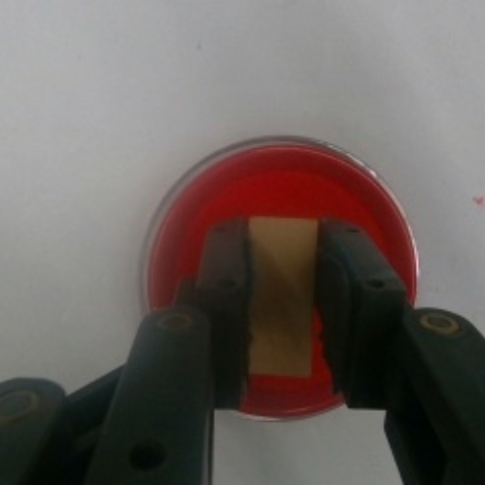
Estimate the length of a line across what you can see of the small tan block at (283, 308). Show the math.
True span ~ 3.5 cm
Edges: (283, 219), (283, 376)
Span in the image = 376 - 219 = 157 px
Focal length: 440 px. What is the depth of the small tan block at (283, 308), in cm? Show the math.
Depth = focal length * true span / span in the image = 440 * 3.5 / 157 = 9.8 cm
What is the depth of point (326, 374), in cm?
11.9
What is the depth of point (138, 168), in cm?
12.8
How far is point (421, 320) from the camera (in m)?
0.07
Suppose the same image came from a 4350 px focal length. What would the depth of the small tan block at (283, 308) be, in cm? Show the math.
Depth = focal length * true span / span in the image = 4350 * 3.5 / 157 = 97.0 cm
